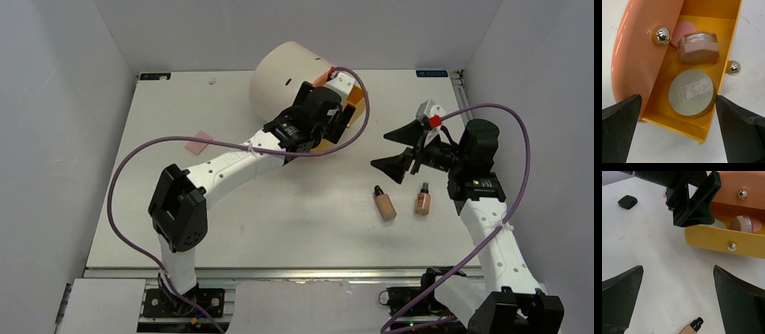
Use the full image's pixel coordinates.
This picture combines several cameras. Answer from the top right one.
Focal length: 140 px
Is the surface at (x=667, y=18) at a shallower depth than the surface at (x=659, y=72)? Yes.
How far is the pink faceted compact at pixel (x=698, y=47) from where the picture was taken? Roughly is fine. About 198 millimeters.
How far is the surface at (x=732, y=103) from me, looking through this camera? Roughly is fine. About 112 millimeters.
